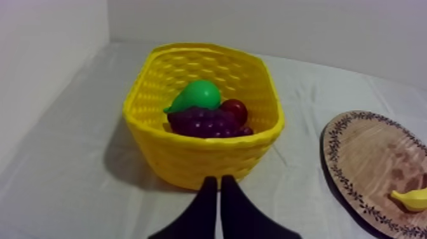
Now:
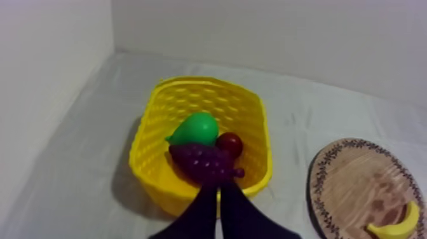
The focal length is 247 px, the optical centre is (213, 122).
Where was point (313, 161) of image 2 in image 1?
[324, 130]
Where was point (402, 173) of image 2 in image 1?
[416, 144]
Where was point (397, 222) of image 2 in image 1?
[421, 188]
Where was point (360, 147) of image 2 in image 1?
[370, 119]
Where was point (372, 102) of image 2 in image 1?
[375, 81]
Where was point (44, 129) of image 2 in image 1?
[35, 107]
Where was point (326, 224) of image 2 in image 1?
[347, 191]
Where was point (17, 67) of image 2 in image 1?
[11, 35]
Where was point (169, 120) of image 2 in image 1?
[167, 91]
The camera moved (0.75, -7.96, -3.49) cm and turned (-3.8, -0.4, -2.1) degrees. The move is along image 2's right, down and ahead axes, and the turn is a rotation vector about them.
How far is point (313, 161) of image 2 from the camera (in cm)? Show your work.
Same point in image 1: (324, 130)
Lens distortion: too large to triangulate
Estimated depth ≈ 45.4 cm
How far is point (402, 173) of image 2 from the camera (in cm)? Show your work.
Same point in image 1: (416, 144)
Lens distortion: too large to triangulate
Estimated depth ≈ 42.9 cm
